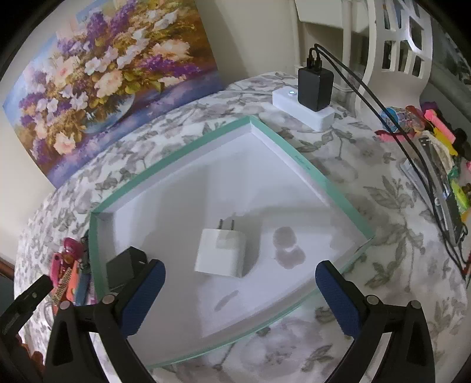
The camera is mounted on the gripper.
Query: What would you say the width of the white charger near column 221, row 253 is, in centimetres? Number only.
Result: 4.3
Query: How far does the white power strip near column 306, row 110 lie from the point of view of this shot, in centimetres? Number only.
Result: 24.3
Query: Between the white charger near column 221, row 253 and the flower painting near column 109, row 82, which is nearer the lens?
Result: white charger
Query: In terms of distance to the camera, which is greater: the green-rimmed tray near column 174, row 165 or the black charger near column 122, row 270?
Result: green-rimmed tray
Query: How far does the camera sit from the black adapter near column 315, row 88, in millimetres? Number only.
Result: 200
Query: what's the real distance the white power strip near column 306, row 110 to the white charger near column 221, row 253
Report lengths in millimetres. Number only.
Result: 246
